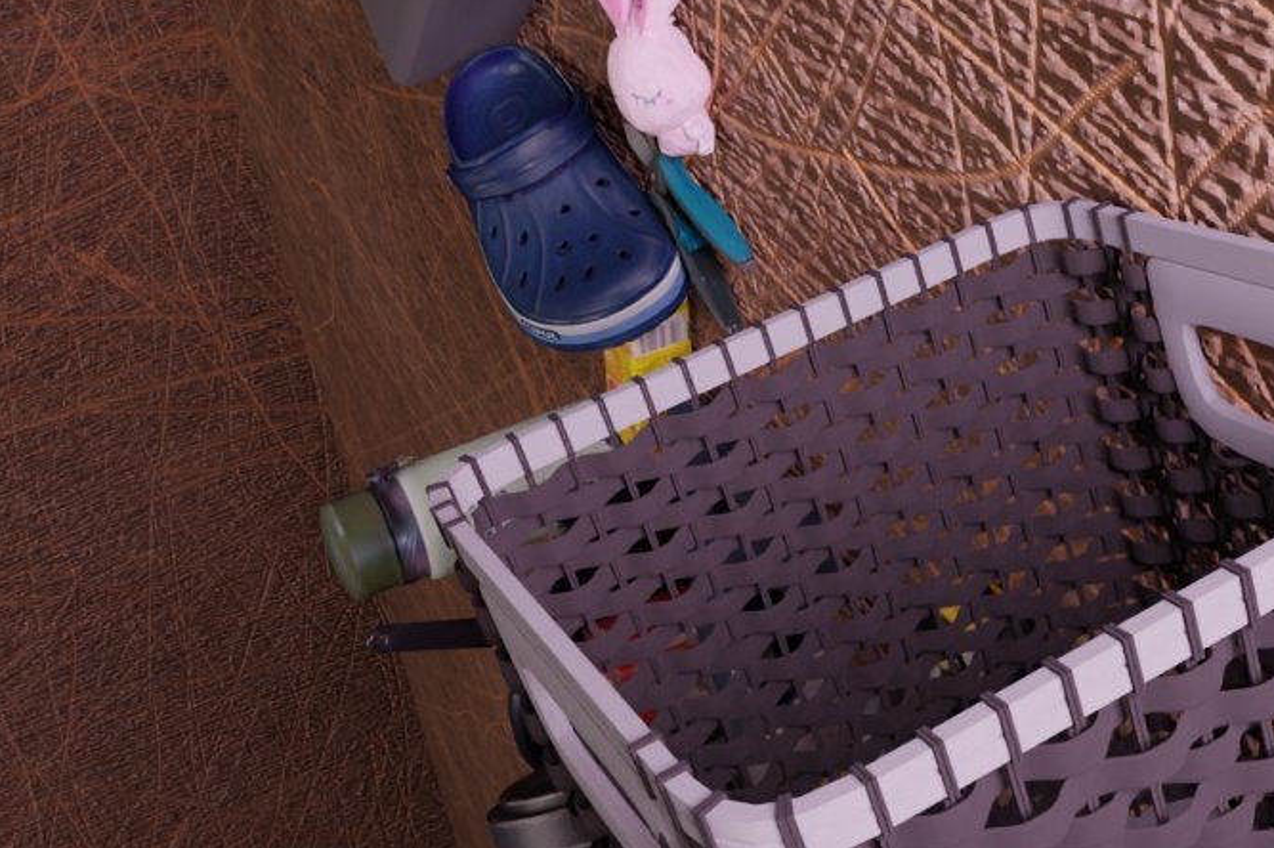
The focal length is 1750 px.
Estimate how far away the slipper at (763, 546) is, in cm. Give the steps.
Edge pixels: (769, 375), (730, 747)
Physical size parallel to the image plane ≈ 20.3 cm
Apparent size = sqrt((769 - 730)^2 + (747 - 375)^2) = 374 px
Depth = focal length * physical size / apparent size = 1750 * 20.3 / 374 = 95.0 cm
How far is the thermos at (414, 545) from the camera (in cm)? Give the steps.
Edge pixels: (346, 591), (549, 416)
Physical size parallel to the image plane ≈ 17.5 cm
Apparent size = sqrt((549 - 346)^2 + (591 - 416)^2) = 268 px
Depth = focal length * physical size / apparent size = 1750 * 17.5 / 268 = 114.3 cm
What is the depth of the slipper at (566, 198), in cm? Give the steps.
Edge pixels: (474, 57), (626, 341)
Physical size parallel to the image plane ≈ 19.1 cm
Apparent size = sqrt((626 - 474)^2 + (341 - 57)^2) = 322 px
Depth = focal length * physical size / apparent size = 1750 * 19.1 / 322 = 103.8 cm
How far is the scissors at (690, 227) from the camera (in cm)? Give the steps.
Edge pixels: (630, 125), (724, 331)
Physical size parallel to the image plane ≈ 12.3 cm
Apparent size = sqrt((724 - 630)^2 + (331 - 125)^2) = 226 px
Depth = focal length * physical size / apparent size = 1750 * 12.3 / 226 = 95.2 cm
